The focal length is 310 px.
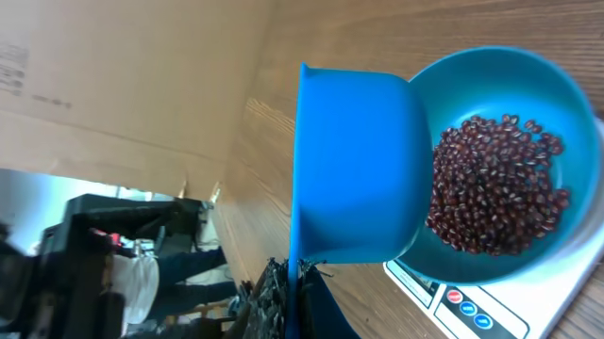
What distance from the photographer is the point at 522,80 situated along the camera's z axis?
0.686 ft

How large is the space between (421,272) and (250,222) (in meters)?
0.562

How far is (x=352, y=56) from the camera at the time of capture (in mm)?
518

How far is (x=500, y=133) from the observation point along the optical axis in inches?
9.48

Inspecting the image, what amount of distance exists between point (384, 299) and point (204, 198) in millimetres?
805

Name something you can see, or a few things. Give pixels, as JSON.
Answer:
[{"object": "bowl", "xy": [566, 104]}]

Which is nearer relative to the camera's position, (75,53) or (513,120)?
(513,120)

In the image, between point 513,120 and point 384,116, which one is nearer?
point 384,116

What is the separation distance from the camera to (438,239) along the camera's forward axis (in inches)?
10.42

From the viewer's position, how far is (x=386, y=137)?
101mm

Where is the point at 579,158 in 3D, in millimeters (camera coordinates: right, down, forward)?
(183, -6, 198)

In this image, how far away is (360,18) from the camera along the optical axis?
20.47 inches

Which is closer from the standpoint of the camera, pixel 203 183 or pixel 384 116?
pixel 384 116

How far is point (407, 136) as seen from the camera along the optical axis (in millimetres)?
103

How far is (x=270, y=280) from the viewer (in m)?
0.077

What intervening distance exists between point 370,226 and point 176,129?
36.71 inches

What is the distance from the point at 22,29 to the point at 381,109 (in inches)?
38.41

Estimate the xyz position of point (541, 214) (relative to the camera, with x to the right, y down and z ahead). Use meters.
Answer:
(0.166, 0.032, 0.208)
